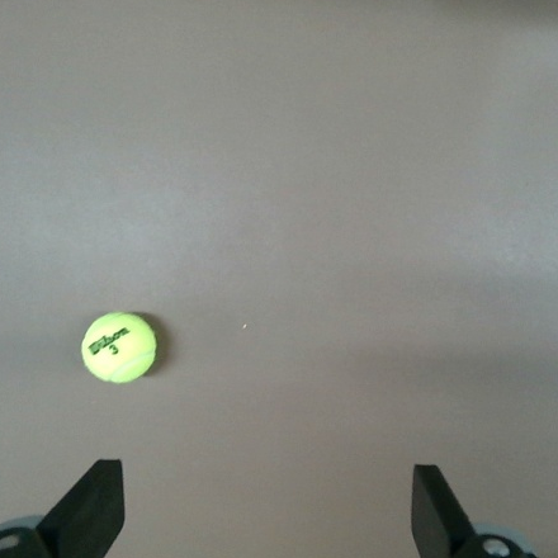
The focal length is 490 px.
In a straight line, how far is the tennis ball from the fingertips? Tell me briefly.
From the end effector fingertips to the tennis ball it is 33.5 centimetres.

